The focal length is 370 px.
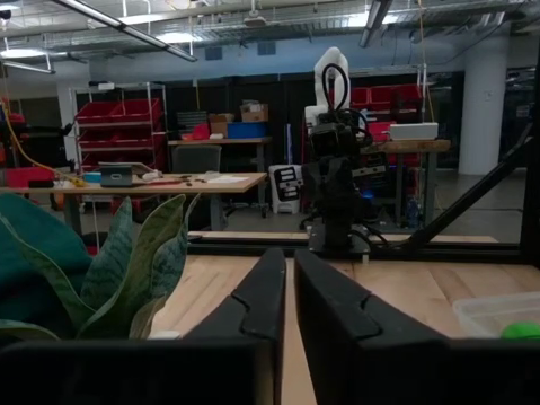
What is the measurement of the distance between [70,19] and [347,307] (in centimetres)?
562.5

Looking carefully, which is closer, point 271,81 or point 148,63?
point 271,81

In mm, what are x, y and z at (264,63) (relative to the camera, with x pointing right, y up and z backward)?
(-81, 1894, -4999)

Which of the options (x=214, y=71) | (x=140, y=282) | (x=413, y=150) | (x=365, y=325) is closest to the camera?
(x=365, y=325)

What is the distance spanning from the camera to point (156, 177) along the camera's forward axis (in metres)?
2.643

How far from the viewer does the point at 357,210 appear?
0.748 meters

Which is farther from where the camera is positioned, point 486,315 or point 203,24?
point 203,24

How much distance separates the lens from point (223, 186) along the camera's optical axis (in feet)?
7.493

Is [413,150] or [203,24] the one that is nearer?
[413,150]

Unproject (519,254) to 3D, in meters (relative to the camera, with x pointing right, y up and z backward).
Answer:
(0.484, -0.101, -0.720)

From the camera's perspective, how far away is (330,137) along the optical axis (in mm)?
632

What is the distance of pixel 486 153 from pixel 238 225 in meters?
3.583

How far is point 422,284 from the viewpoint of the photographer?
638 millimetres

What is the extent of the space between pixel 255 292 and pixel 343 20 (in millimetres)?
5310

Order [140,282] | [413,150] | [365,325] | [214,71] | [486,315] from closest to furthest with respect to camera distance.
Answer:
[365,325] → [140,282] → [486,315] → [413,150] → [214,71]

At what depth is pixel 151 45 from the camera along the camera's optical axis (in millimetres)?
4928

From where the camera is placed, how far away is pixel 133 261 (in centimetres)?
20.6

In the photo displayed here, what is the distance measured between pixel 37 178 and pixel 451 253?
2795mm

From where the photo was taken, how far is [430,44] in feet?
16.102

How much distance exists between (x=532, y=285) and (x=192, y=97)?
4.639 m

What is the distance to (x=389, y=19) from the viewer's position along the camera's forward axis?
15.238 ft

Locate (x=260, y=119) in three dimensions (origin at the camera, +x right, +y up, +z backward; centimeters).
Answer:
(-11.5, 102.8, -451.6)

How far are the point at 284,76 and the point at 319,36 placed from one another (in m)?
0.804
